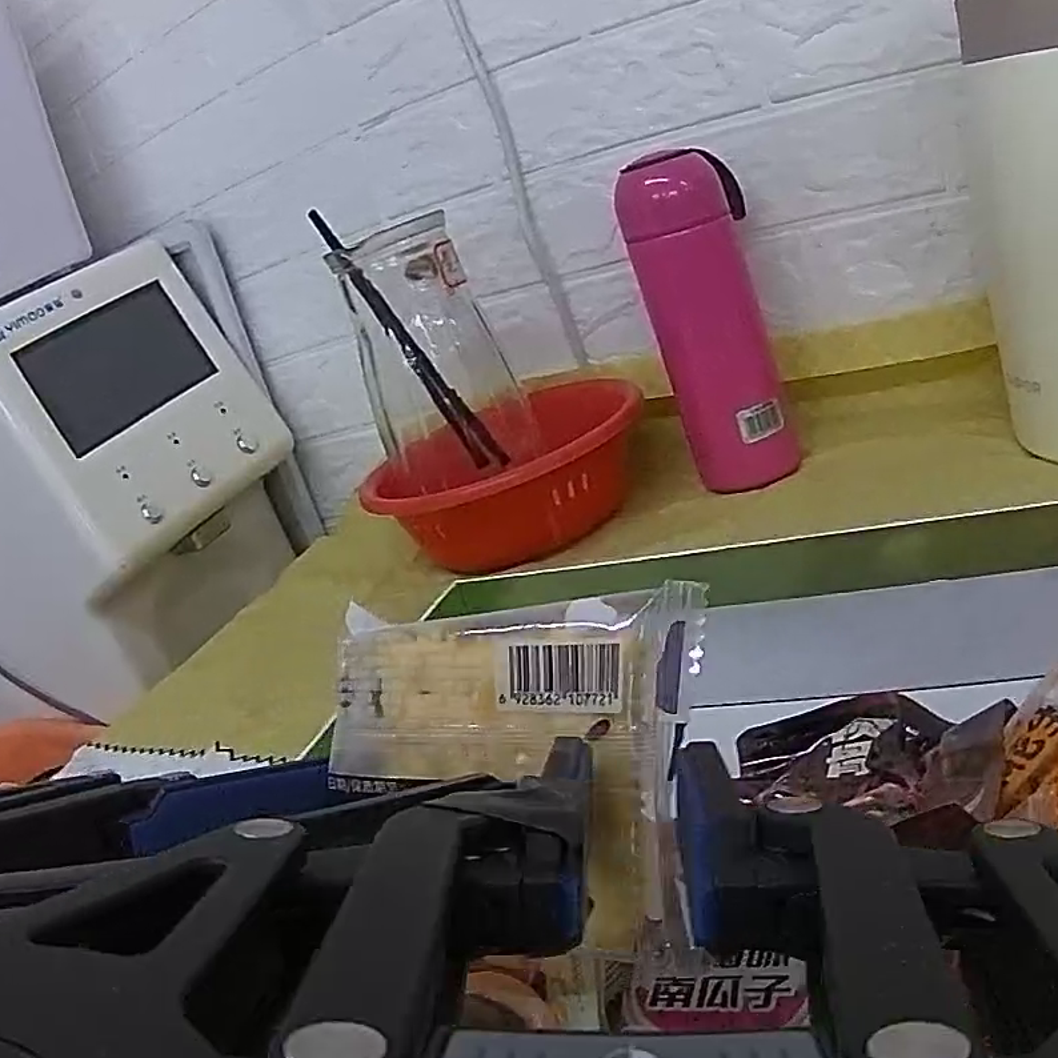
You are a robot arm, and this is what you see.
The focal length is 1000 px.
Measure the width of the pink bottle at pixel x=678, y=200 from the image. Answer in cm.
6 cm.
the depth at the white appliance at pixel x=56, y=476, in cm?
61 cm.
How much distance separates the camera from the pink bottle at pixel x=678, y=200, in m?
0.53 m.
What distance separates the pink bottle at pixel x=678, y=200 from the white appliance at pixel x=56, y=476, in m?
0.46 m.
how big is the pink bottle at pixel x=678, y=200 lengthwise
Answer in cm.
20 cm.
